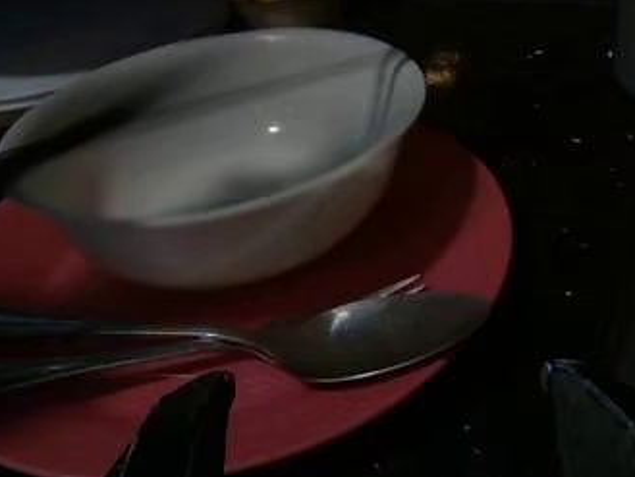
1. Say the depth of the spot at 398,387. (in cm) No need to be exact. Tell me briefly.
The camera is 21 cm from the spot at 398,387.
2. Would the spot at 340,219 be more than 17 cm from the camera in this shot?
Yes.
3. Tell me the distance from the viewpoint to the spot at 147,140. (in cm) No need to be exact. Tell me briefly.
Approximately 33 cm.
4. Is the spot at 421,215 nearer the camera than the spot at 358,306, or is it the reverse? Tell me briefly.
It's the spot at 358,306.
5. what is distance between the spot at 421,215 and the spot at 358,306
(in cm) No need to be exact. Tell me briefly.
My estimate is 6 cm.
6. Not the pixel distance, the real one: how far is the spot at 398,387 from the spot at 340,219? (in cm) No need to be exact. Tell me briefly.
Straight line: 6 cm.
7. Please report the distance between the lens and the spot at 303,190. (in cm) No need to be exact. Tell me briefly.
About 23 cm.
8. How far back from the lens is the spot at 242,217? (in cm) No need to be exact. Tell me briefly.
I'd estimate 23 cm.
